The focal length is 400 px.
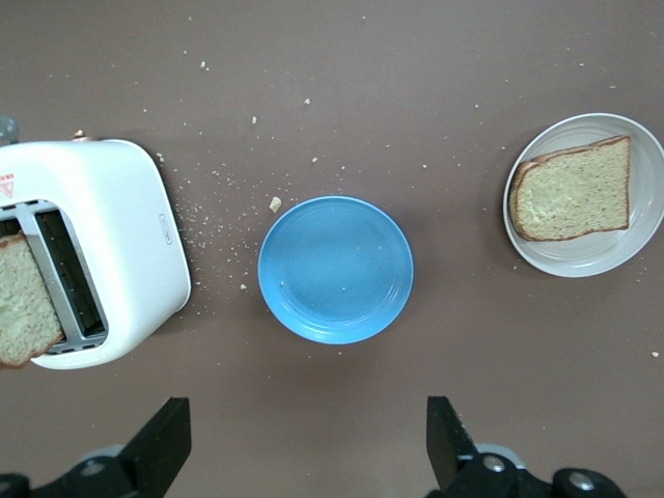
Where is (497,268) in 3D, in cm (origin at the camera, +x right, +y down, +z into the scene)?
(21.4, 1.9, 53.0)

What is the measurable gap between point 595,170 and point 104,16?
60.3 centimetres

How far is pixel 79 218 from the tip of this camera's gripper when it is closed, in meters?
0.312

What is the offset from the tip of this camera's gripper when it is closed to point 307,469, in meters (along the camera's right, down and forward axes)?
(-0.033, 0.274, 0.458)

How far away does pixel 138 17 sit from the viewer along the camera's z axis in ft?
1.521

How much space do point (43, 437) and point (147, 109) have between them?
531mm

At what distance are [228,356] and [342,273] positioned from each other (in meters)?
0.207

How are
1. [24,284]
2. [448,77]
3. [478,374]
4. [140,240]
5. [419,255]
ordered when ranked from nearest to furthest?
[24,284]
[140,240]
[448,77]
[419,255]
[478,374]

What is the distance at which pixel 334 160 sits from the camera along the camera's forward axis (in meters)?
0.500

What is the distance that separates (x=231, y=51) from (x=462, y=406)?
0.566m

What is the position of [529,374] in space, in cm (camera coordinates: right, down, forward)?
(27.6, 17.1, 56.8)

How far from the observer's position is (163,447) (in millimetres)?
126

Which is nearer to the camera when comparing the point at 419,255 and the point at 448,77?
the point at 448,77

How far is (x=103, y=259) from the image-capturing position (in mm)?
374

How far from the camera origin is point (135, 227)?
42.2 centimetres

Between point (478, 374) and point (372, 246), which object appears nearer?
point (372, 246)

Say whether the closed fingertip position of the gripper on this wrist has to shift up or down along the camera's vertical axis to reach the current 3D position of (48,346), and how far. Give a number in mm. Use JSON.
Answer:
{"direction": "down", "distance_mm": 26}

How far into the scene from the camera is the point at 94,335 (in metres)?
0.400

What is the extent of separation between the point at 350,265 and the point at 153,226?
0.798 ft

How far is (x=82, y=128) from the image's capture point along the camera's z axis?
49.6 cm

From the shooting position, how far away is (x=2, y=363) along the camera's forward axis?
332mm

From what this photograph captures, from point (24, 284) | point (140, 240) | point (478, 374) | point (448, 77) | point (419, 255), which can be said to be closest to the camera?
point (24, 284)

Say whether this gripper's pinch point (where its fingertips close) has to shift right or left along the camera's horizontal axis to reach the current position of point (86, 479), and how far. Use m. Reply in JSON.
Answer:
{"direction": "left", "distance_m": 0.051}

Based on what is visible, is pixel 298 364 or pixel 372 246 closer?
pixel 372 246

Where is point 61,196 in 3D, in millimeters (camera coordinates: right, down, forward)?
(-245, -51, 357)

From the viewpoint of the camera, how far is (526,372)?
0.568m

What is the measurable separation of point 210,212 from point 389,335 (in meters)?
0.294
